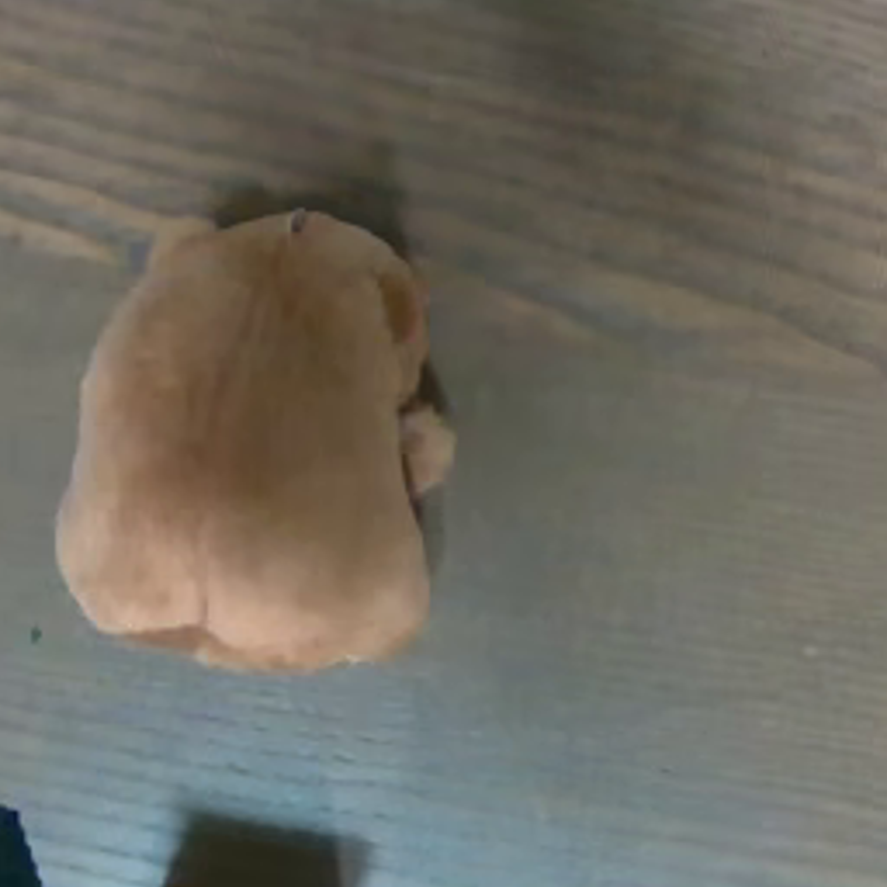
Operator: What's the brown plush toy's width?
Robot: ~9.2cm.
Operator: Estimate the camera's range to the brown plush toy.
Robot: ~23.3cm.
